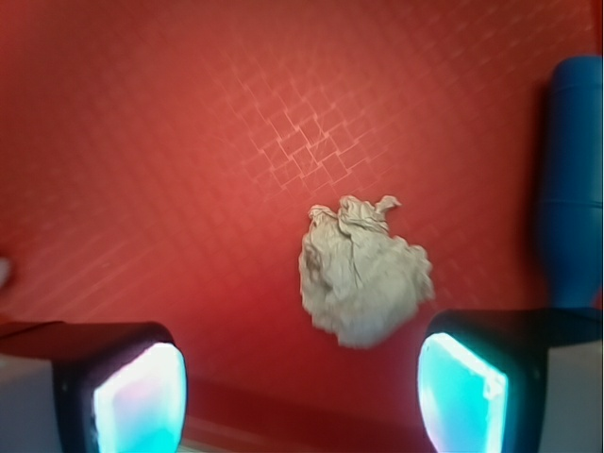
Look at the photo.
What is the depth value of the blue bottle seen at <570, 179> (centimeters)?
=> 9.9 centimeters
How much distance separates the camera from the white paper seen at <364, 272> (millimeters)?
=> 102 millimeters
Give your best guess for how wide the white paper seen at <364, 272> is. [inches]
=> 1.8 inches
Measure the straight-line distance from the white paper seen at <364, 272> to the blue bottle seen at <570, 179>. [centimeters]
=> 8.0 centimeters
